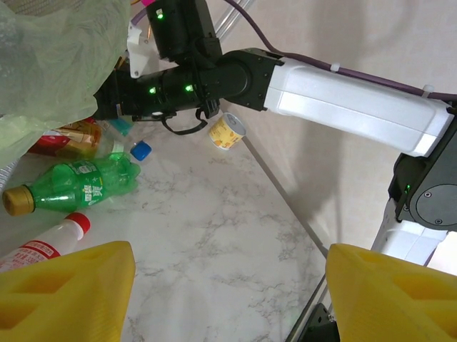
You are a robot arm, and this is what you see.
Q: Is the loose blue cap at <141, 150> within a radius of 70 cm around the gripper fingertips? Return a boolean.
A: True
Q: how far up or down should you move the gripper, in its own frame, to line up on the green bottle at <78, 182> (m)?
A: 0.101 m down
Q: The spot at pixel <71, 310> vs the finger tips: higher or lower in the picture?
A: Lower
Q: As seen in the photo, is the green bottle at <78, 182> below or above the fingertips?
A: Above
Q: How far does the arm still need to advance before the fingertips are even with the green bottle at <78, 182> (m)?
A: 0.205 m
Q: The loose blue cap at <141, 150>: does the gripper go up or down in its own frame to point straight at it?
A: Down
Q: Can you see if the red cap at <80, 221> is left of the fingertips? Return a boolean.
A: True
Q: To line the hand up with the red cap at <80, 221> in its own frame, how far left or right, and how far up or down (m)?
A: 0.179 m left and 0.143 m down
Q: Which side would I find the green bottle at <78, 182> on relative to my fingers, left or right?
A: Left
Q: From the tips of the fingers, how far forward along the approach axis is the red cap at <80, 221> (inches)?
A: 7.3 in
